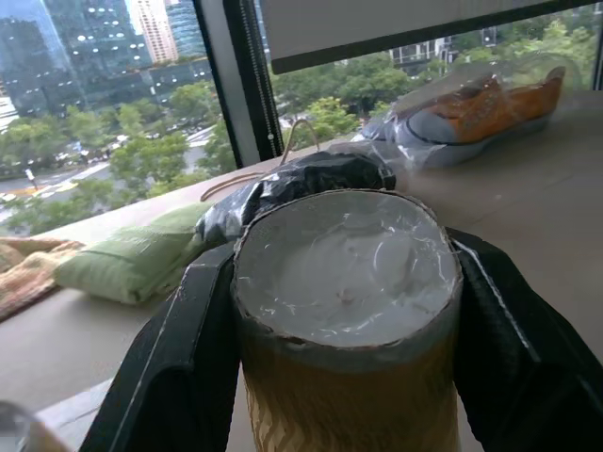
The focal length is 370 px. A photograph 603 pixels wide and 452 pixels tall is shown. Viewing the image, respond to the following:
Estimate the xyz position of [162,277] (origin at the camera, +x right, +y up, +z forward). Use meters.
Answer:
(-0.119, -0.043, 0.318)

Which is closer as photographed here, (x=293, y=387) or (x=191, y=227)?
(x=293, y=387)

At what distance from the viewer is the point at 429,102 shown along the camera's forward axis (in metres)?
0.482

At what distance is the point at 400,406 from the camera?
67 millimetres

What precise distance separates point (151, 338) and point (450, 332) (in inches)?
2.11

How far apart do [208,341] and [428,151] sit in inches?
17.45

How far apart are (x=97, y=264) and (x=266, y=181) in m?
0.171

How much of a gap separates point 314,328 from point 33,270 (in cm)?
41.1

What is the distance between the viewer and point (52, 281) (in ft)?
1.223

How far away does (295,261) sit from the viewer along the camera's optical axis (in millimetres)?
81

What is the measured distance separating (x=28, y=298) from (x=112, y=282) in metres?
0.107

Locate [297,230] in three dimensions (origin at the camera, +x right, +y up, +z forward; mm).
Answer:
(-1, -1, 89)

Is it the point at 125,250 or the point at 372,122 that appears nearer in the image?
the point at 125,250

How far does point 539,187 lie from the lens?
37.1 cm

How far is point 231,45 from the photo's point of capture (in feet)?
3.098

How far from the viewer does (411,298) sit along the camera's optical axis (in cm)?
6.8

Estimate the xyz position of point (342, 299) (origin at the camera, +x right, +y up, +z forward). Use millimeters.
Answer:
(8, -14, 71)

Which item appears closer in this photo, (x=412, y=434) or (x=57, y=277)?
(x=412, y=434)

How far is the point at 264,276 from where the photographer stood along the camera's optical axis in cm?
7.7

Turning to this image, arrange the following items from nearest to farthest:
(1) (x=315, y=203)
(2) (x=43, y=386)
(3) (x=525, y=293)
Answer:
(3) (x=525, y=293)
(1) (x=315, y=203)
(2) (x=43, y=386)

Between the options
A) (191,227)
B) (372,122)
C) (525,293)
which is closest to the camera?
(525,293)

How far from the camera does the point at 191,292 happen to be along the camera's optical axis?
0.239 feet

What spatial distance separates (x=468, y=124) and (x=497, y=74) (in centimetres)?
12.8
